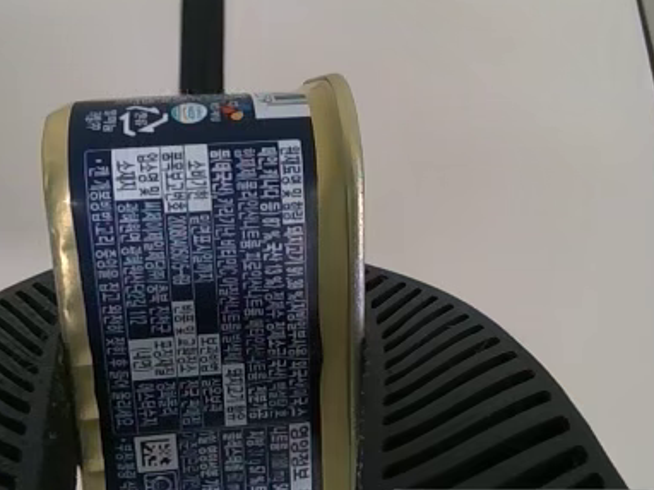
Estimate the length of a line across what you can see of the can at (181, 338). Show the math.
Actual span ≈ 4.3 cm
Edges: (70, 349), (361, 321)
Apparent span = √((361 - 70)² + (349 - 321)²) = 292 px
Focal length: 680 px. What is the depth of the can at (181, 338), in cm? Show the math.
Depth = focal length × actual span / apparent span = 680 × 4.3 / 292 = 10.0 cm
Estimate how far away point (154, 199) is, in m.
0.096
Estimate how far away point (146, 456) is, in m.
0.104
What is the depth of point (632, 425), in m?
0.393
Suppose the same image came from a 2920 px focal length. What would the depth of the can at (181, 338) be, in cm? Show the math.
Depth = focal length × actual span / apparent span = 2920 × 4.3 / 292 = 43.0 cm
